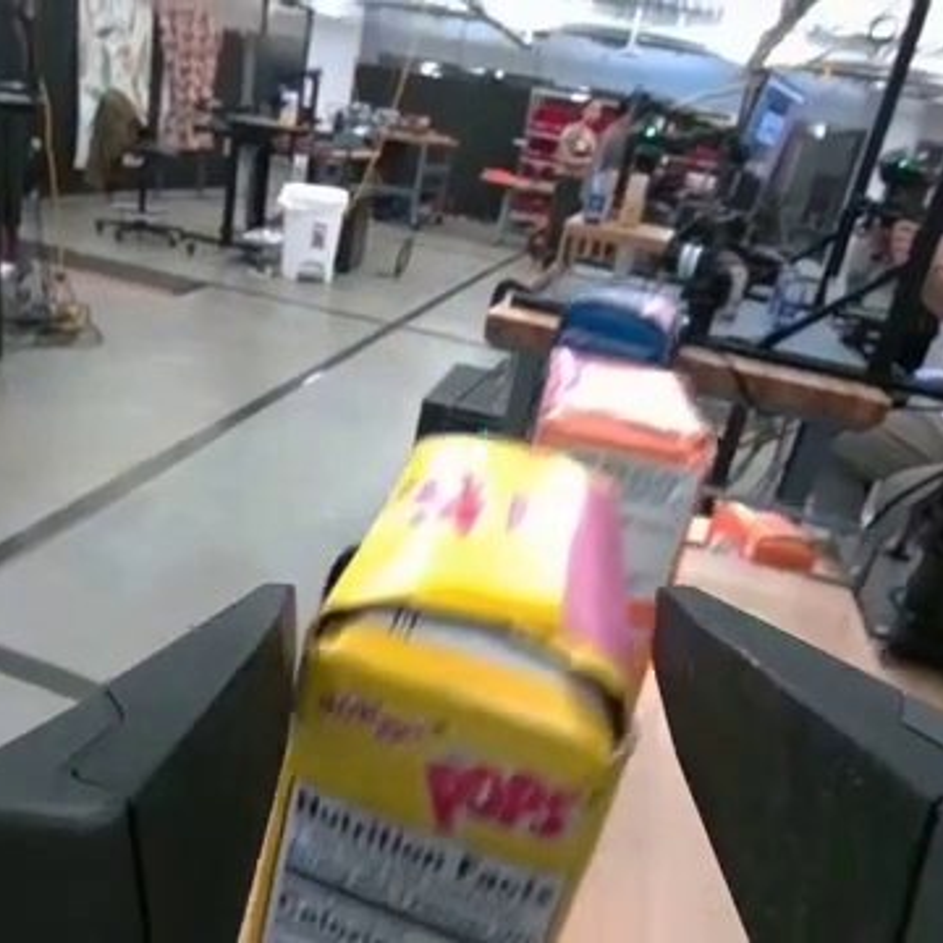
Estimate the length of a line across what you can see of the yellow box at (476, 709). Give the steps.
Real size ≈ 3.7 cm
Edge pixels: (295, 674), (632, 740)
Size in the image = √((632 - 295)² + (740 - 674)²) = 343 px
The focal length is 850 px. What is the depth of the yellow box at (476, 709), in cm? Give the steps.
Distance from the camera = focal length · real size / size in the image = 850 · 3.7 / 343 = 9.2 cm
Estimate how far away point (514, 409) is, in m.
1.801
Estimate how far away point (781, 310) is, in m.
2.049
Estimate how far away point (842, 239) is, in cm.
245.2
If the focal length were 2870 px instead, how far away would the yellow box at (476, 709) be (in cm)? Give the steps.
Distance from the camera = focal length · real size / size in the image = 2870 · 3.7 / 343 = 31.0 cm
